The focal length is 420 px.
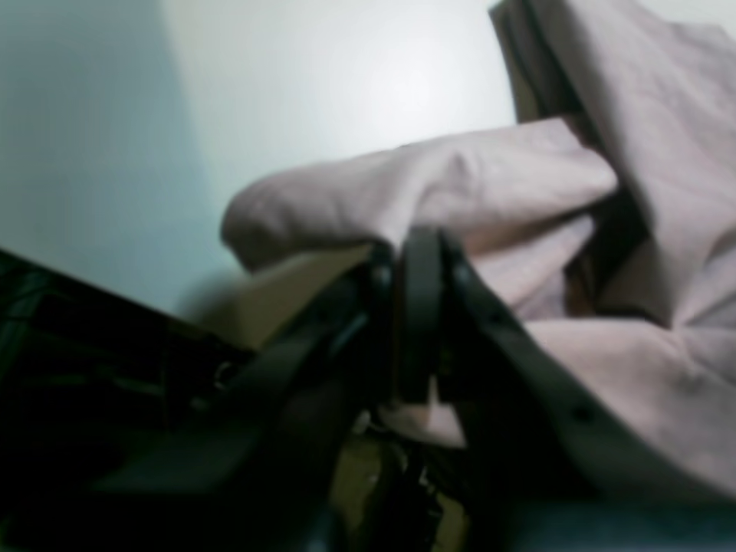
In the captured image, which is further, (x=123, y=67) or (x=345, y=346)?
(x=123, y=67)

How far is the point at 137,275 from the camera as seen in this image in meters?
0.172

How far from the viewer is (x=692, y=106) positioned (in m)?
0.185

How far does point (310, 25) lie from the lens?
191 millimetres

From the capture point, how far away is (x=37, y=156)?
6.70 inches

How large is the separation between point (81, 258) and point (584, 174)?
202 mm

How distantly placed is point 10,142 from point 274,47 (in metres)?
0.108

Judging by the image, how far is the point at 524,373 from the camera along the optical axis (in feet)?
0.221

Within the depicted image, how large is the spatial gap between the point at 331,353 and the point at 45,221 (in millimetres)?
148

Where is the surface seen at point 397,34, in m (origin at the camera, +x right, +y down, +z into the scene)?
(0.015, -0.114, 0.198)

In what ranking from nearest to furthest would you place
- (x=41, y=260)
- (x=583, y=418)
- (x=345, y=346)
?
(x=583, y=418) < (x=345, y=346) < (x=41, y=260)

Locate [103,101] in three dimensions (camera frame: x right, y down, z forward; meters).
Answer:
(-0.104, -0.069, 0.175)

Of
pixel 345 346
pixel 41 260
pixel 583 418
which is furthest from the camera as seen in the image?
pixel 41 260

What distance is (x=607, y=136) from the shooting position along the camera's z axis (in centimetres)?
17.5

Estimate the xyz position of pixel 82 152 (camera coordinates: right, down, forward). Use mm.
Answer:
(-110, -48, 173)

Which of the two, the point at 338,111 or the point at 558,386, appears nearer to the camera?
the point at 558,386

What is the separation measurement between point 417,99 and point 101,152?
135 millimetres

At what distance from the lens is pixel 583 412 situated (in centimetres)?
6.0

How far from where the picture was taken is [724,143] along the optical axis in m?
0.188

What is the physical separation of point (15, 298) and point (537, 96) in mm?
917

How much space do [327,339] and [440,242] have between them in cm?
4.6

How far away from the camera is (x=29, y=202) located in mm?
168

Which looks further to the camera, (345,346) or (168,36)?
(168,36)
